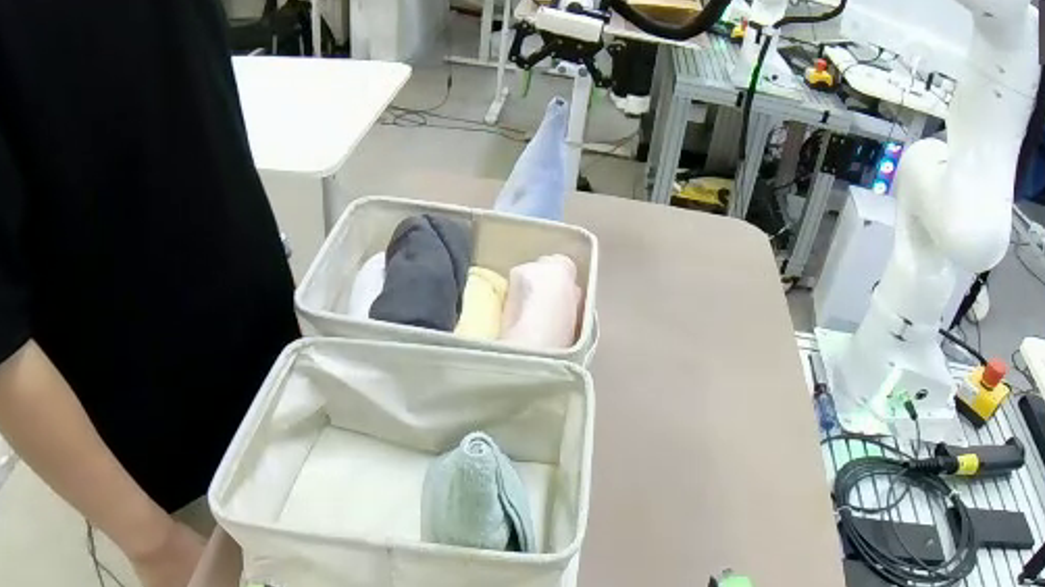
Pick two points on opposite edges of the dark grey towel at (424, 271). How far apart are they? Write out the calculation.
Actual size ≈ 8.0 cm
Edges: (388, 264), (464, 280)
Size in pixels = √((464 − 388)² + (280 − 264)²) = 78 px
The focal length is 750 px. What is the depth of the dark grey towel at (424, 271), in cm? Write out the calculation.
Distance = focal length × actual size / size in pixels = 750 × 8.0 / 78 = 76.9 cm
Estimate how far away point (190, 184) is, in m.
0.611
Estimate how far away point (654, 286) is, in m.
0.987
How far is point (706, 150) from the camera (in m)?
2.784
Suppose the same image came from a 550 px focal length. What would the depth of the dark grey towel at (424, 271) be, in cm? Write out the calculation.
Distance = focal length × actual size / size in pixels = 550 × 8.0 / 78 = 56.4 cm
